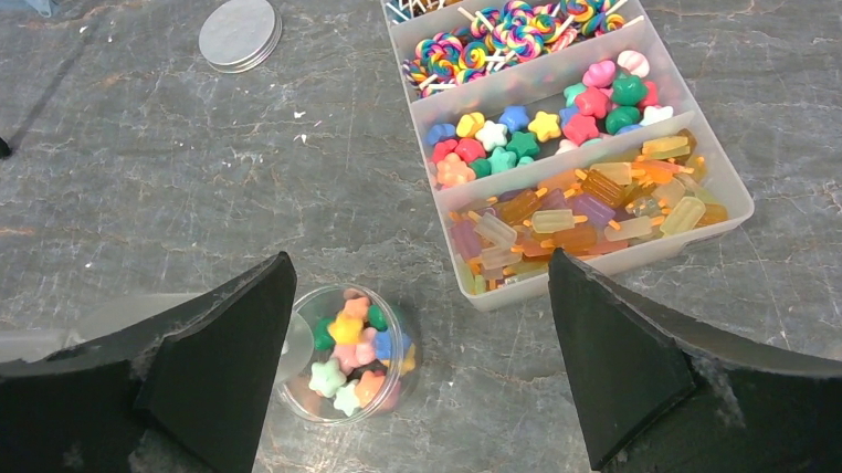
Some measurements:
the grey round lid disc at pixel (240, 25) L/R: left
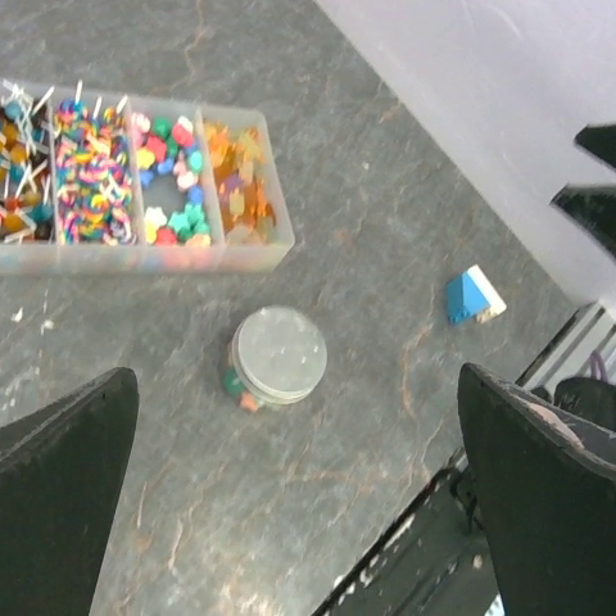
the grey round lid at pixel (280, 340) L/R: left
